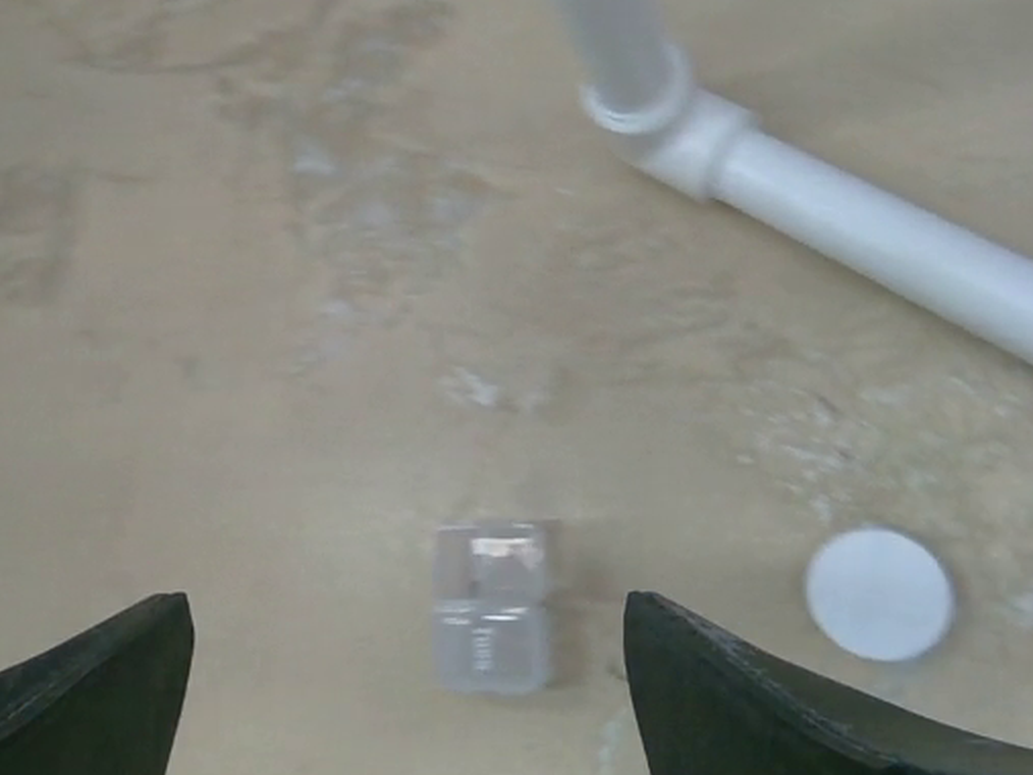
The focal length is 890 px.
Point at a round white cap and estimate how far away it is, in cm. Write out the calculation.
Pixel: (883, 604)
Edge pixels: (834, 640), (925, 549)
Apparent size = √((925 − 834)² + (640 − 549)²) = 129 px
Physical size ≈ 3.8 cm
Depth = focal length × physical size ÷ apparent size = 890 × 3.8 ÷ 129 = 26.2 cm
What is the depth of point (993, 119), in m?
0.280
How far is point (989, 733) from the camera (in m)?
0.256
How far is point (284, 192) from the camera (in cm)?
40.1
